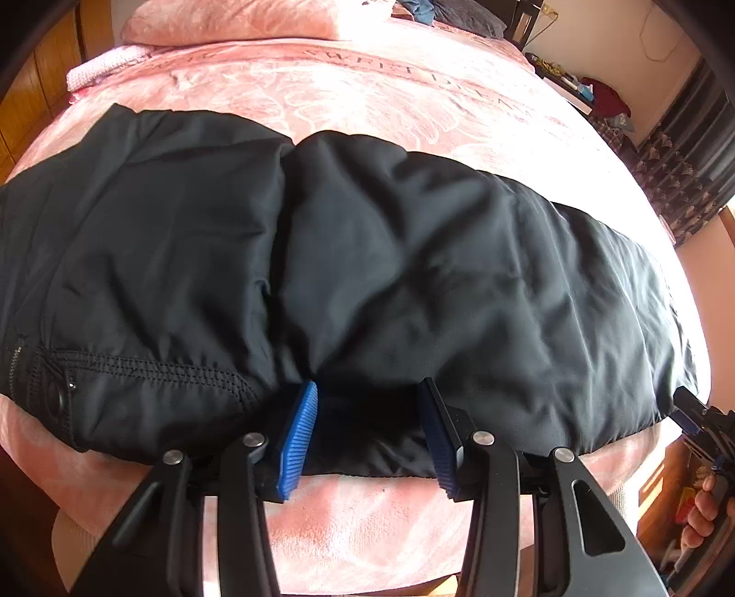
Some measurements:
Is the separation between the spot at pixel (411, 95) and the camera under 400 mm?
Yes
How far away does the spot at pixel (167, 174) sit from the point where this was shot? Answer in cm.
11.5 cm
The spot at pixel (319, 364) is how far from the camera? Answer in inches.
4.5 in
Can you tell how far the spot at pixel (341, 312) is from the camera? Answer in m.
0.120 m
